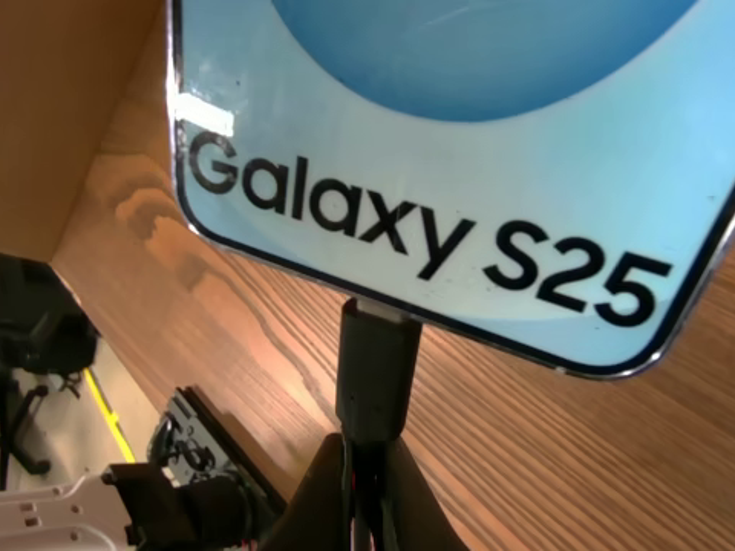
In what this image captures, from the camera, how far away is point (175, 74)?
66mm

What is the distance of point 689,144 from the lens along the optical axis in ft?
0.152

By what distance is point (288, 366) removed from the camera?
487 millimetres

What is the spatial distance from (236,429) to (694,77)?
0.528m

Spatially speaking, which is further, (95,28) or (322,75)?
(95,28)

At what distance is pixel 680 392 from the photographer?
1.021 ft

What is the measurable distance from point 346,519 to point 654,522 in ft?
1.076

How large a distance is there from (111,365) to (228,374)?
75.48 inches

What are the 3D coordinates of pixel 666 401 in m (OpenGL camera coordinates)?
(0.191, -0.080, -0.315)

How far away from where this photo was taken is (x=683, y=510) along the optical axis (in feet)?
0.991

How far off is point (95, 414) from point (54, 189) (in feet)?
6.111

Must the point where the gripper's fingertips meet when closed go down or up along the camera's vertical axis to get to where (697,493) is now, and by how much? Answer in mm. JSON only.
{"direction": "down", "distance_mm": 98}

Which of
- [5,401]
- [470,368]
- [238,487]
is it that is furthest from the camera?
[5,401]

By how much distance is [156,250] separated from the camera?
0.634 meters

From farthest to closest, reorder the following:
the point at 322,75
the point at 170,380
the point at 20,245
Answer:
the point at 20,245
the point at 170,380
the point at 322,75

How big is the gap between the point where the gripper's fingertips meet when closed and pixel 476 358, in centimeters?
30.4

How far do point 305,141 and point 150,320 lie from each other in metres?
0.624

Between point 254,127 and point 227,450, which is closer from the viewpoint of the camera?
point 254,127

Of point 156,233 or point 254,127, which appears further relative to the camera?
point 156,233

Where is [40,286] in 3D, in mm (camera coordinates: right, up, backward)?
(-1234, -44, -1857)

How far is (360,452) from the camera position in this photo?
0.300 feet

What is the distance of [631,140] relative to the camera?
48 millimetres

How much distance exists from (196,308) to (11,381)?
2866 millimetres

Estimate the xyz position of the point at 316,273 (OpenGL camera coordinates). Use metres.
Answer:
(-0.007, 0.000, -0.068)

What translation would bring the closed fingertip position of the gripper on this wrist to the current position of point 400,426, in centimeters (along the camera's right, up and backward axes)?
(0.7, 0.7, 0.5)

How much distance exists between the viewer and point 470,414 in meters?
0.382

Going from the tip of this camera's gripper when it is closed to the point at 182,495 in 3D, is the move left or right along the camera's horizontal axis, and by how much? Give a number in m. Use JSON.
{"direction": "left", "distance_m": 0.155}
